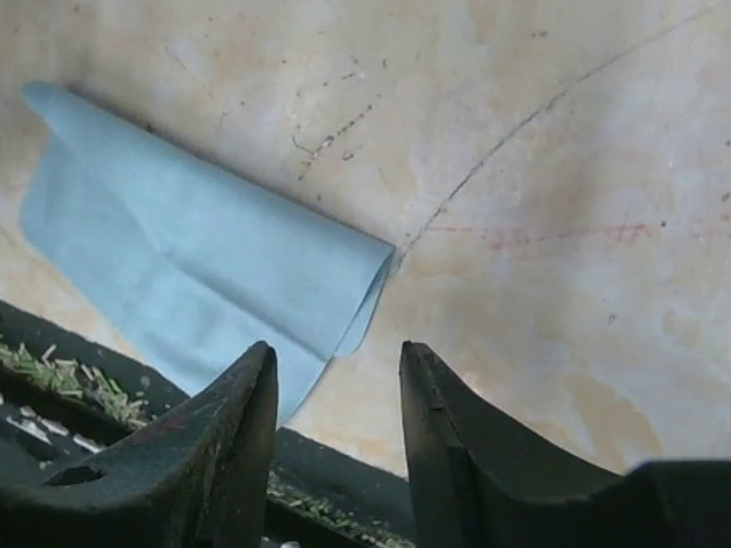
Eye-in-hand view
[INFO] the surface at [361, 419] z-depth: 0.199m
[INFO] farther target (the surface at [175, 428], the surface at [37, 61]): the surface at [37, 61]
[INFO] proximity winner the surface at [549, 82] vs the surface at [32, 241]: the surface at [549, 82]
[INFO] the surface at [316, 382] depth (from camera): 0.204m
